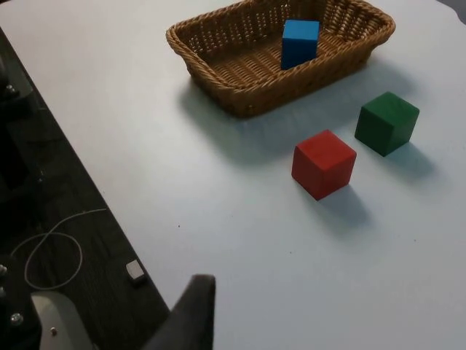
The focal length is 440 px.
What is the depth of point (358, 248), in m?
0.468
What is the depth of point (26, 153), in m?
1.517
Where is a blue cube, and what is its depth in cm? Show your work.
Pixel: (300, 38)
Edges: (282, 44), (316, 46)
Size in the image = sqrt((316 - 282)**2 + (46 - 44)**2) = 34 px
Actual size ~ 4.8 cm
Distance = focal length * actual size / size in the image = 440 * 4.8 / 34 = 62.1 cm
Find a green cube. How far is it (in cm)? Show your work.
Pixel: (387, 118)
Edges: (361, 108), (410, 138)
Size in the image = sqrt((410 - 361)**2 + (138 - 108)**2) = 57 px
Actual size ~ 7.5 cm
Distance = focal length * actual size / size in the image = 440 * 7.5 / 57 = 57.9 cm
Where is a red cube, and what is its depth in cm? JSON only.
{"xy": [324, 160], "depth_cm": 48.6}
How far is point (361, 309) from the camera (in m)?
0.421
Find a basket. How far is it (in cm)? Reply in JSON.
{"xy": [228, 47], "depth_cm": 70.4}
